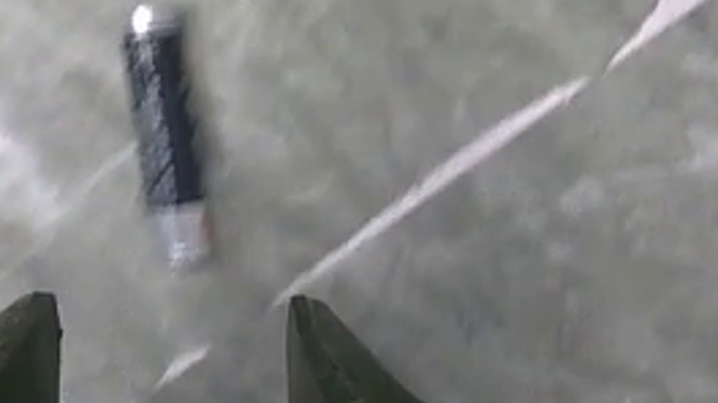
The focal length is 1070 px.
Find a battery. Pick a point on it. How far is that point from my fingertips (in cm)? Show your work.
Where the fingertips would meet: pixel (166, 323), depth ≈ 14.9 cm
Battery: pixel (167, 134), depth ≈ 17.9 cm
Ahead = object depth - fingertip depth = 17.9 - 14.9 = 3.0 cm
Right of the fingertips ≈ -0.1 cm
Down from the fingertips ≈ -2.8 cm
Straight-line distance = √(ahead² + right² + down²) = √(3.0² + (-0.1)² + (-2.8)²) = 4.1 cm
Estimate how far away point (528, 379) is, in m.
0.184
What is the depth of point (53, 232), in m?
0.187
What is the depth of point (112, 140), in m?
0.183
